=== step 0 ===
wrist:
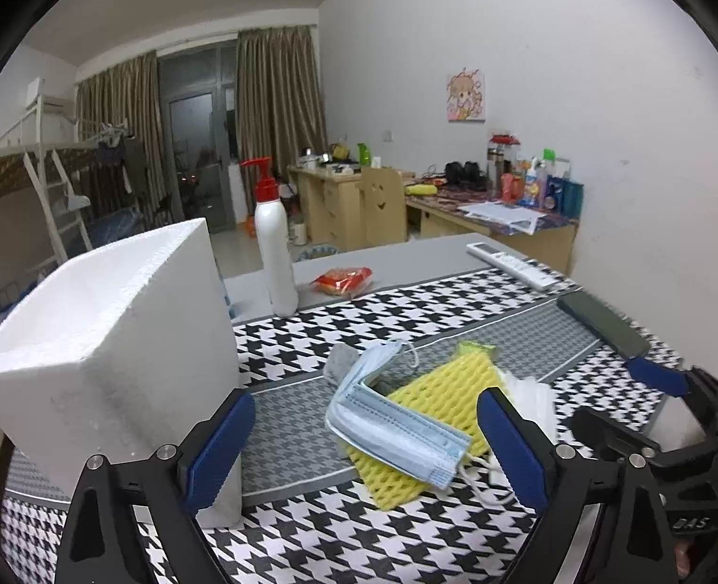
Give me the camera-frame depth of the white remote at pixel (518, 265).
44.1cm
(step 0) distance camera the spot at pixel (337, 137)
308.1cm
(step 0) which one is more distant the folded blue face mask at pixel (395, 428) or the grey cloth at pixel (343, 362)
the grey cloth
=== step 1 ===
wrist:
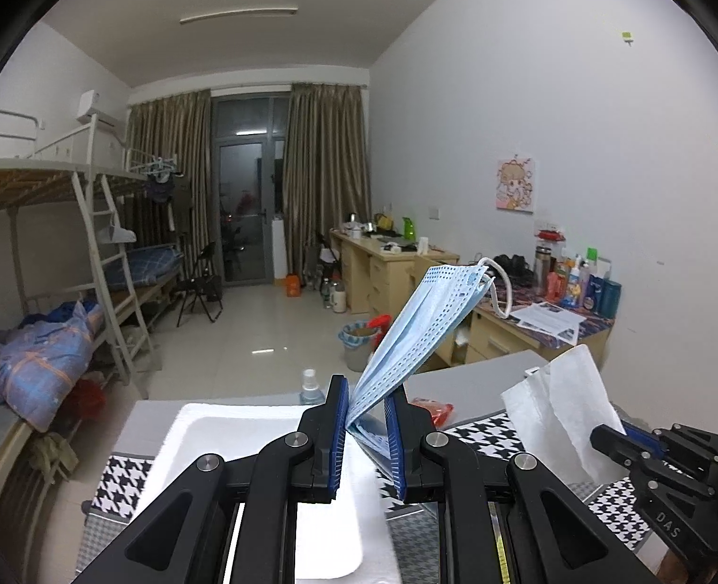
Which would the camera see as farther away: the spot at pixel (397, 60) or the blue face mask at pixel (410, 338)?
the spot at pixel (397, 60)
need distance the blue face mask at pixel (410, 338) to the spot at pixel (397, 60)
354.6cm
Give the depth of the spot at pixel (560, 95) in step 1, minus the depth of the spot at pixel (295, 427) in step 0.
70.5cm
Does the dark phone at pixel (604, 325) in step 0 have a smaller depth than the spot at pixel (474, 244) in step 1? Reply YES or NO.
YES
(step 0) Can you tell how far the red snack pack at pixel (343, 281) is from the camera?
40.6cm
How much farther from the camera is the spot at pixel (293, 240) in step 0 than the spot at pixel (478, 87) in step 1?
134.9cm
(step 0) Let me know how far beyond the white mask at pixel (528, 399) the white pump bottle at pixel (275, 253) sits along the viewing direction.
11.9cm
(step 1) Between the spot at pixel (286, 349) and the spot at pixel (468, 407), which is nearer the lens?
the spot at pixel (468, 407)
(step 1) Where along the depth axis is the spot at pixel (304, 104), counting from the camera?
320.7cm
